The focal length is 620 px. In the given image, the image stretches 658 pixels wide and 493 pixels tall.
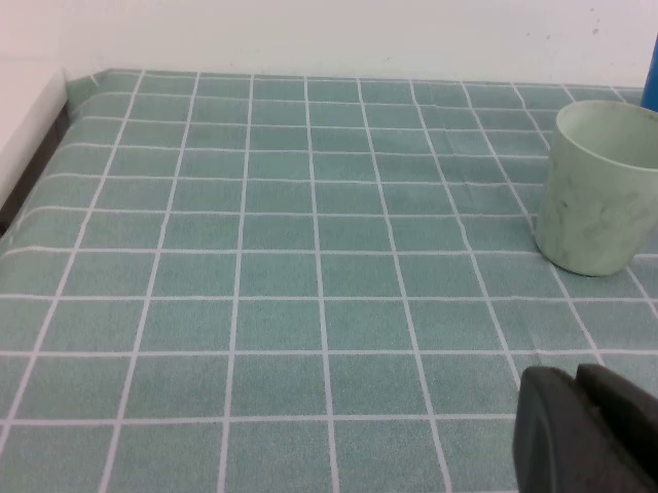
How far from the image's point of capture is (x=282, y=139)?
0.492 m

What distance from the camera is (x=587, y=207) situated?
352mm

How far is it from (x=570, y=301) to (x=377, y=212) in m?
0.134

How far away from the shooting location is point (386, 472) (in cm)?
27.6

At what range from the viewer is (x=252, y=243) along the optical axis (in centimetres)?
39.0

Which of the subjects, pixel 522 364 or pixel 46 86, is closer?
pixel 522 364

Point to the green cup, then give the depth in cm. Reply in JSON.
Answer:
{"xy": [601, 189], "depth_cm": 33.8}

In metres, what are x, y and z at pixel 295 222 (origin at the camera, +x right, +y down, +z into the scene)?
(-0.024, -0.020, 0.410)

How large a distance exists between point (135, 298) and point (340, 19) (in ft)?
1.093

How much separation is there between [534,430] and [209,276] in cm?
28.1

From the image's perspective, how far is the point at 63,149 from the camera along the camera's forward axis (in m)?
0.461

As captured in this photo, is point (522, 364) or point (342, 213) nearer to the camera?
point (522, 364)

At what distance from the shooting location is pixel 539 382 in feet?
0.348

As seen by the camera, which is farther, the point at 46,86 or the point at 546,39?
the point at 546,39

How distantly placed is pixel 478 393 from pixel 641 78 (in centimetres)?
44.5

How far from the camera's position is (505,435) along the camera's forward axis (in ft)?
0.967

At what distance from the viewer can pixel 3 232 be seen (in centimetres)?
45.9

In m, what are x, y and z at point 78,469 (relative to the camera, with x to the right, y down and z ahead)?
(-0.108, 0.093, 0.269)
